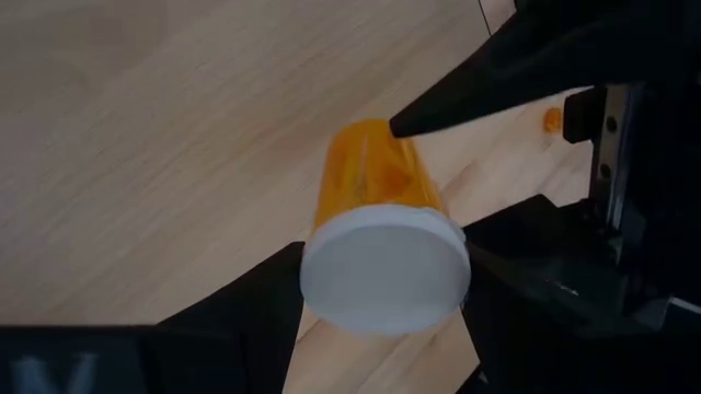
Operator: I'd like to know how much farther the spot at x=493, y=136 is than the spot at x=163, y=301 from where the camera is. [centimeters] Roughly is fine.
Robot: 30cm.
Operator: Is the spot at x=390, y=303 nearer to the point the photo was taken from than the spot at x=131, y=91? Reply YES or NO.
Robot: YES.
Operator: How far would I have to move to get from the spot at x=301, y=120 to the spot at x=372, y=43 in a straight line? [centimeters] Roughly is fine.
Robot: 6cm.
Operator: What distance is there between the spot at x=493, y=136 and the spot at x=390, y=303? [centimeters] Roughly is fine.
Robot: 45cm.
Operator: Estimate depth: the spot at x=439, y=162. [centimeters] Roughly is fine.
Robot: 45cm.
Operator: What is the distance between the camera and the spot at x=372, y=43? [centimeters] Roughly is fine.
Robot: 20cm.
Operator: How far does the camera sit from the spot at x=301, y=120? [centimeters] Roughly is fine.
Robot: 19cm.
